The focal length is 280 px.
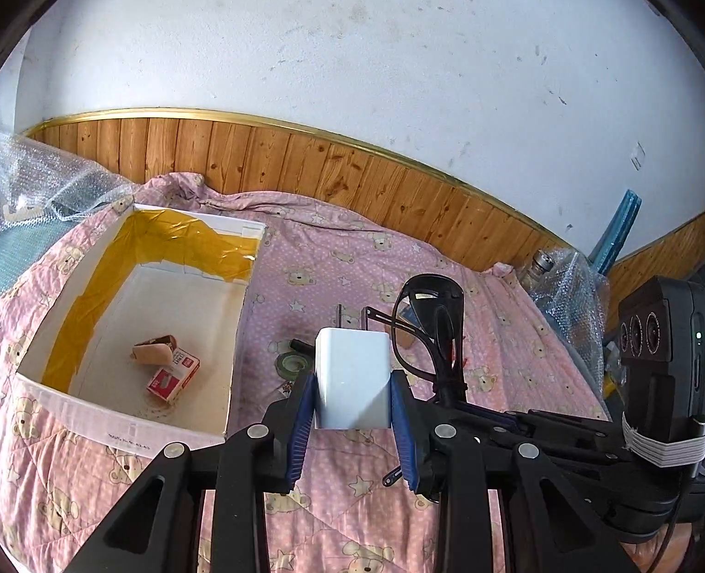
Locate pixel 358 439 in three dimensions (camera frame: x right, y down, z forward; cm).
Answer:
(0.8, 18.9, 31.4)

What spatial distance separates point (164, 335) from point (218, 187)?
43.7 centimetres

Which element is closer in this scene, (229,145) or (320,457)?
(320,457)

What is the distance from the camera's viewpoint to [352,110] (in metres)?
0.531

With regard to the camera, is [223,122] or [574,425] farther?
[223,122]

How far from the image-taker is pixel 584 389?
1.762ft

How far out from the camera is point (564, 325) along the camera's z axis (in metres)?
0.755

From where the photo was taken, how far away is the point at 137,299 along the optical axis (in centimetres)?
33.7

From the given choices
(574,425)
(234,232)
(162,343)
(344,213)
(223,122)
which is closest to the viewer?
(574,425)

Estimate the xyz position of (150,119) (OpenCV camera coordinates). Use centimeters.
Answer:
(-47.5, -40.8, 45.4)

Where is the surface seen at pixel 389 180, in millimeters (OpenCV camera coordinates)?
(88, -254, 637)

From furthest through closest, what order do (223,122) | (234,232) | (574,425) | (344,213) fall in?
(344,213), (223,122), (234,232), (574,425)

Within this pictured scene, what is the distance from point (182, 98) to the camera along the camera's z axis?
17.67 inches

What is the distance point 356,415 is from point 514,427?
99 mm

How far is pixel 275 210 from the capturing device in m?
0.625

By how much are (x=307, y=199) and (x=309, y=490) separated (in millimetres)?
583

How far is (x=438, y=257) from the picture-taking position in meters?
0.736

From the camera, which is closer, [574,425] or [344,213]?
[574,425]

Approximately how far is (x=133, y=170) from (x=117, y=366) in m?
0.553

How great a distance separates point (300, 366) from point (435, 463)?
12.48 inches

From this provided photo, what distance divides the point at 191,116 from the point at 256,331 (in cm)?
51.3

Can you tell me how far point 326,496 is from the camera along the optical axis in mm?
243

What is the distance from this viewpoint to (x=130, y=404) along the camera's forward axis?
9.15 inches
